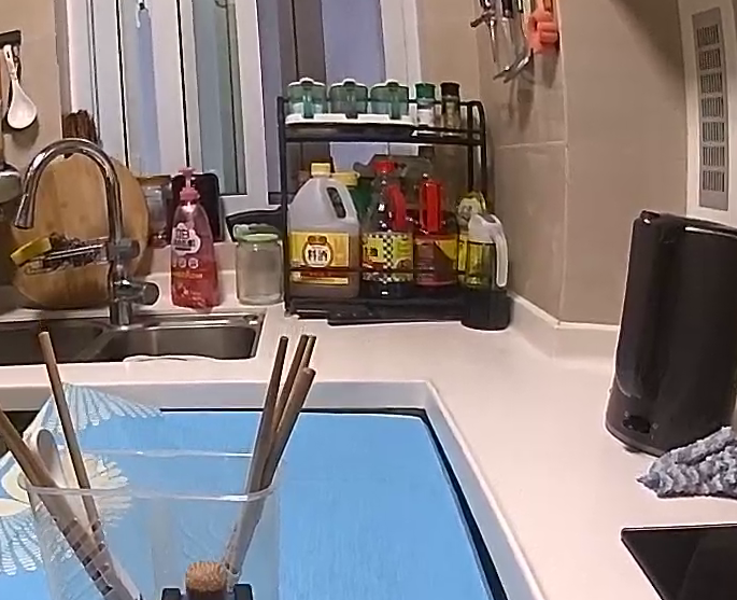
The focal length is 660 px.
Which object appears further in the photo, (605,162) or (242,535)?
(605,162)

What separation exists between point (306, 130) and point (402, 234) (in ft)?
0.877

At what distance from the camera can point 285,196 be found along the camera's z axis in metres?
1.287

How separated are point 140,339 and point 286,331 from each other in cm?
30.2

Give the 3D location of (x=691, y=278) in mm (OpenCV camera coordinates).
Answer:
(330, -38, 616)

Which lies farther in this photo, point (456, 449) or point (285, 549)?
point (456, 449)

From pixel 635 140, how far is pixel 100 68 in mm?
1149

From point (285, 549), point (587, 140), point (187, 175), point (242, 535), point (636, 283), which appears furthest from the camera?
point (187, 175)

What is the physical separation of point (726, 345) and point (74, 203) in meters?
1.154

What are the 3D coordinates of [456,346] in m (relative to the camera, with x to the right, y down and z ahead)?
(0.142, 0.070, 1.055)

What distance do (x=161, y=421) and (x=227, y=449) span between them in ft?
0.397

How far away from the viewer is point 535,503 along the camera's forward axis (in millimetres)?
541

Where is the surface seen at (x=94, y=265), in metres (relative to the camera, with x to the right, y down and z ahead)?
(-0.538, -0.082, 1.240)

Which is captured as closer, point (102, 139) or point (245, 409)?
point (245, 409)

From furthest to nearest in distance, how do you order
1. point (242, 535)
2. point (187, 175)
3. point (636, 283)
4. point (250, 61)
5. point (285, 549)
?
1. point (250, 61)
2. point (187, 175)
3. point (636, 283)
4. point (285, 549)
5. point (242, 535)

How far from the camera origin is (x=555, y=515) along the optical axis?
0.522 m

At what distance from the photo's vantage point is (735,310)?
2.060 feet

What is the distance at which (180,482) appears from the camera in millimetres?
383

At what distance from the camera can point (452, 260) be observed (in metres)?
1.288

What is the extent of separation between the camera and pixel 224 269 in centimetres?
139.9

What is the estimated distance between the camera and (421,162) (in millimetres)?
1319

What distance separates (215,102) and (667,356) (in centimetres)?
114.9

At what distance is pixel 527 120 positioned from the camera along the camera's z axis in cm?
109.1
